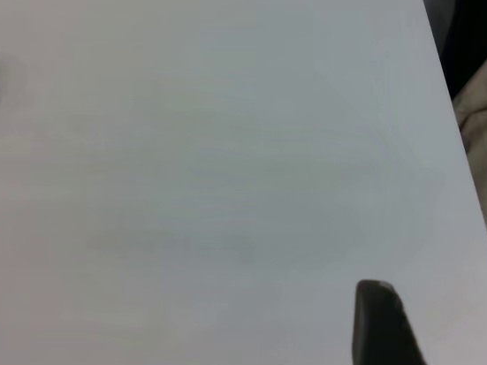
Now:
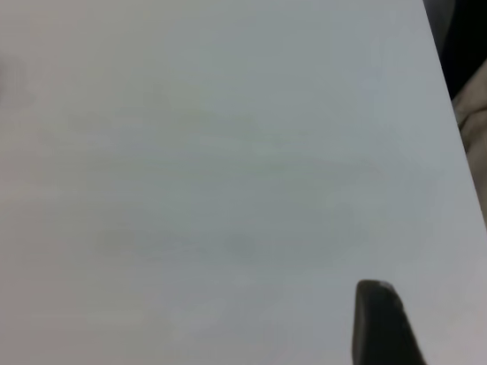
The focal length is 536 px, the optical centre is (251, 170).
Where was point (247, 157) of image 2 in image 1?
[247, 157]
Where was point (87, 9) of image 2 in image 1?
[87, 9]
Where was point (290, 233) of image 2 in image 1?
[290, 233]
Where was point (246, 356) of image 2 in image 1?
[245, 356]
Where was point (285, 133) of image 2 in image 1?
[284, 133]
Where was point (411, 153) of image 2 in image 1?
[411, 153]
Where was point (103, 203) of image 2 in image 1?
[103, 203]
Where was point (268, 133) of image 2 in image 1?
[268, 132]
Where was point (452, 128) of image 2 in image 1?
[453, 129]
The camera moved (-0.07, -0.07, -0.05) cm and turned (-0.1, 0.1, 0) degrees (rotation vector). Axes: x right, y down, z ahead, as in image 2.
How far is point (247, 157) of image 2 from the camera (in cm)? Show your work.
Same point in image 1: (247, 157)
Lens distortion: small
With the camera's turn undone = (247, 157) rotated by (0.1, -0.1, 0) degrees = (246, 156)
Disparity in x = 246 - 247 = -1 px, too small to triangulate
Estimated depth: about 55.2 cm
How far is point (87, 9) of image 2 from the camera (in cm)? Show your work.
Same point in image 1: (87, 9)
Lens distortion: small
With the camera's turn undone = (87, 9) rotated by (0.1, -0.1, 0) degrees = (86, 8)
Disparity in x = 86 - 87 = -1 px, too small to triangulate
Estimated depth: about 63.6 cm
